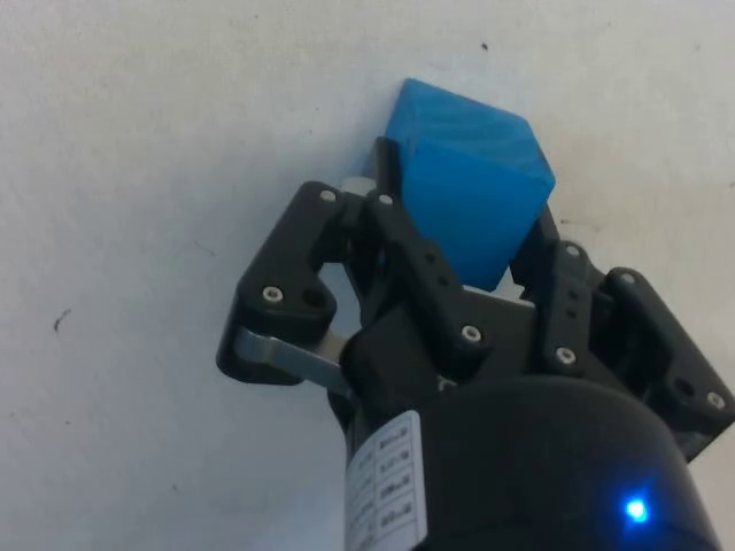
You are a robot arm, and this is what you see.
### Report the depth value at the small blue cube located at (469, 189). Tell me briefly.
Along the camera's viewing axis, the small blue cube located at (469, 189) is 217 mm out.

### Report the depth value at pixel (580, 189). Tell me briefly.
Along the camera's viewing axis, pixel (580, 189) is 285 mm out.

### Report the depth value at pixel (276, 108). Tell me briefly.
Along the camera's viewing axis, pixel (276, 108) is 258 mm out.

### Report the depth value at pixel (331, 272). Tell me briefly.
Along the camera's viewing axis, pixel (331, 272) is 310 mm out.

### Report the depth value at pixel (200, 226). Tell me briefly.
Along the camera's viewing axis, pixel (200, 226) is 288 mm out.

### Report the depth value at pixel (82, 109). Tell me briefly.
Along the camera's viewing axis, pixel (82, 109) is 256 mm out.

